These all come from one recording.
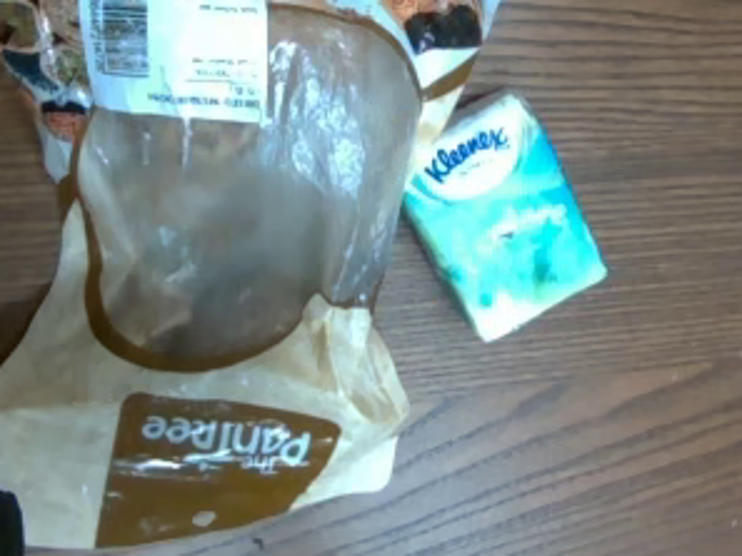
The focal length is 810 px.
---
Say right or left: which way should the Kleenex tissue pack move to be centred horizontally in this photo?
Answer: Left.
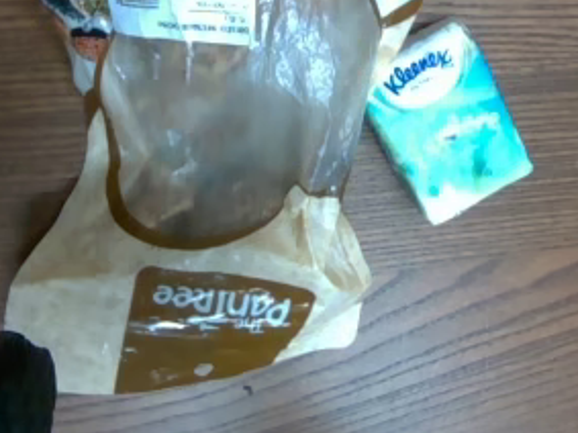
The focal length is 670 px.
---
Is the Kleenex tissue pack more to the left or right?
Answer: Right.
